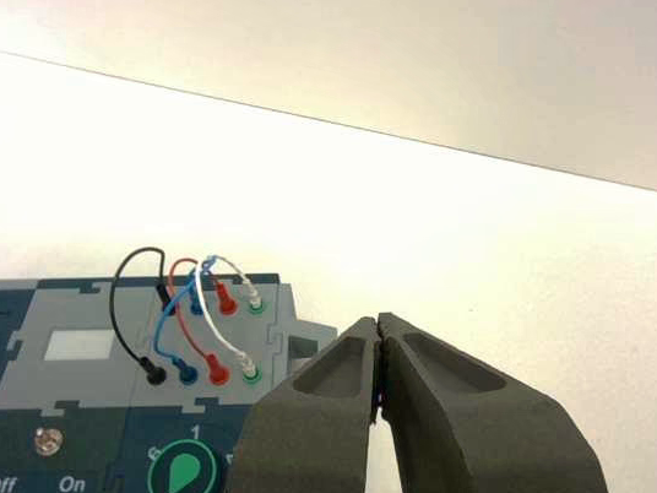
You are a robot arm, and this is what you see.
Camera distance of point 85,110?
a) 40 cm
b) 194 cm
c) 67 cm
d) 114 cm

c

Please compute the straight-line distance between the top switch near 49,443 and point 555,146.
a) 55 cm
b) 79 cm
c) 38 cm
d) 115 cm

a

I need to know: is point 108,335 over 80 cm from the camera?
a) Yes
b) No

b

In this picture, how far from the camera is the top switch near 49,443?
a) 69 cm
b) 35 cm
c) 134 cm

b

Tell me the distance between the camera and point 555,146.
a) 97 cm
b) 163 cm
c) 34 cm
d) 57 cm

d

Check whether the distance from the camera to point 629,152 exceeds 30 cm.
a) No
b) Yes

b

Say which is nearer to the lens: point 490,410 or point 479,250.
a) point 479,250
b) point 490,410

b

Estimate the distance between the camera and point 542,168.
a) 128 cm
b) 60 cm

b

